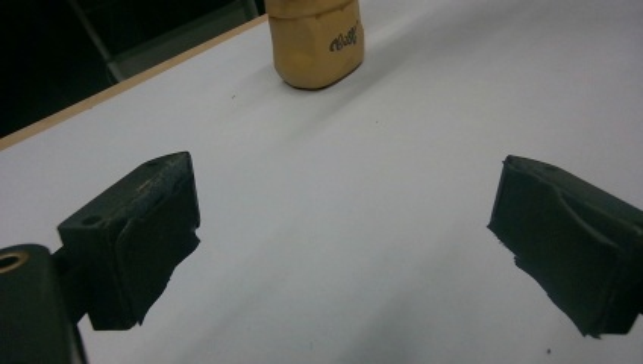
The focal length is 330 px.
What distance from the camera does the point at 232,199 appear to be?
0.206 m

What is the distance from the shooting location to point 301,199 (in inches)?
7.67

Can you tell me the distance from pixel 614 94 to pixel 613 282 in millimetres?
216

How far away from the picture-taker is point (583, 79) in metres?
0.228

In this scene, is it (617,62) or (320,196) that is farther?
(617,62)

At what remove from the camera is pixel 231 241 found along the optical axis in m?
0.181

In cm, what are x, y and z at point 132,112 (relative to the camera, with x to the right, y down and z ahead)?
(-18.8, -6.9, 32.6)

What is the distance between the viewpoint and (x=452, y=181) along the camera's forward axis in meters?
0.183

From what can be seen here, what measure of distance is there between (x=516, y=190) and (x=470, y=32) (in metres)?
0.289

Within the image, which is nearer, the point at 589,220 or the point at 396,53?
the point at 589,220

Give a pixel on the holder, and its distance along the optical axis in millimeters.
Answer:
[316,41], 256 millimeters

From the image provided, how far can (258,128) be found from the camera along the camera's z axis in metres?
0.260

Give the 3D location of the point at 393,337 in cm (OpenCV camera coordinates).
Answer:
(2.8, 6.1, 12.9)

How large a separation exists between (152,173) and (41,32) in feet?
5.421

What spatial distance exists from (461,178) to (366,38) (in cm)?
22.6

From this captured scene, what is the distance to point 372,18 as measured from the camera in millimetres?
390

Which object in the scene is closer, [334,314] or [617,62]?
[334,314]

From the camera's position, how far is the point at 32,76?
1295mm
